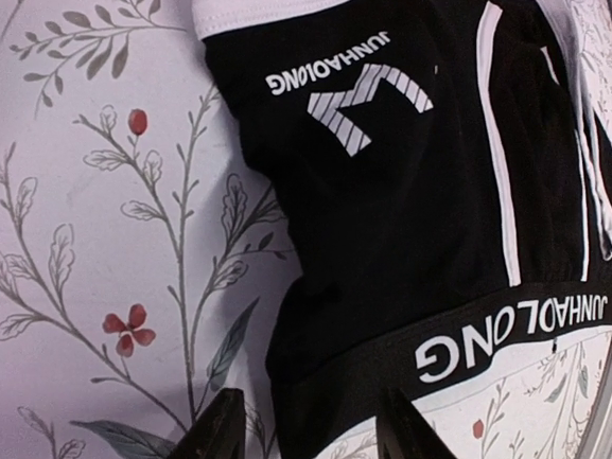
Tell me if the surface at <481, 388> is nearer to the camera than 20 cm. yes
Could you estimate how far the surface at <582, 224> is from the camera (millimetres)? approx. 180 mm
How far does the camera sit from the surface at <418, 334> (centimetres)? approx. 11.8 cm
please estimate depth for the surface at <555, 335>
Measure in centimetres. approx. 15.5 cm
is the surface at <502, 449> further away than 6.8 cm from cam yes
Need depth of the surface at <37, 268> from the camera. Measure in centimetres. approx. 7.8 cm
